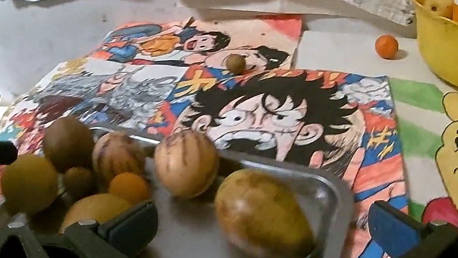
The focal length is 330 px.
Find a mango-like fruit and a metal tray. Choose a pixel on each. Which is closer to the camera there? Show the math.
Mango-like fruit: at (263, 221), depth: about 19.3 cm
Metal tray: at (327, 188), depth: about 25.1 cm
Depths: 19.3 < 25.1
Answer: mango-like fruit
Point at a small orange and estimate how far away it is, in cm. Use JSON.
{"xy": [130, 188], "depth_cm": 24.0}
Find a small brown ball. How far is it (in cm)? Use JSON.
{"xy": [235, 63], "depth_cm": 42.6}
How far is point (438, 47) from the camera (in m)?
0.35
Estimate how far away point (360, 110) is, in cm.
35.1
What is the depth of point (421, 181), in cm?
25.7
